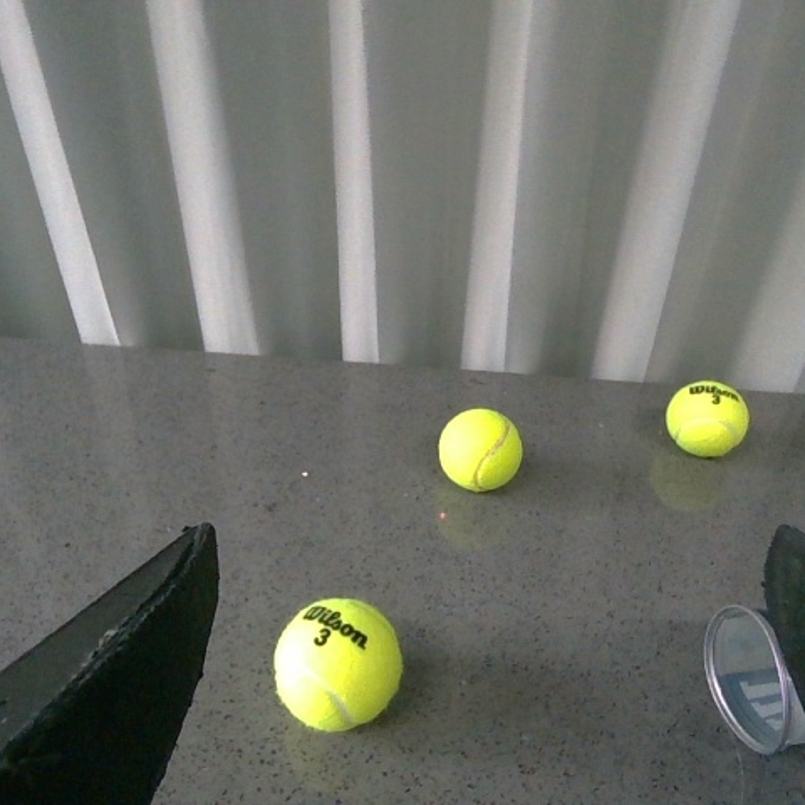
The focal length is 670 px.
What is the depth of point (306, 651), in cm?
34.2
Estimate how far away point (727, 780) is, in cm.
35.0
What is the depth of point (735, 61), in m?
0.552
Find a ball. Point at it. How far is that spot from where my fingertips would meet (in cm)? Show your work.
Where the fingertips would meet: pixel (484, 553), depth ≈ 10.2 cm
Ball: pixel (337, 661), depth ≈ 33.6 cm
Ahead = object depth - fingertip depth = 33.6 - 10.2 = 23.4 cm
Right of the fingertips ≈ -5.3 cm
Down from the fingertips ≈ 10.4 cm
Total distance = √(ahead² + right² + down²) = √(23.4² + (-5.3)² + 10.4²) = 26.1 cm
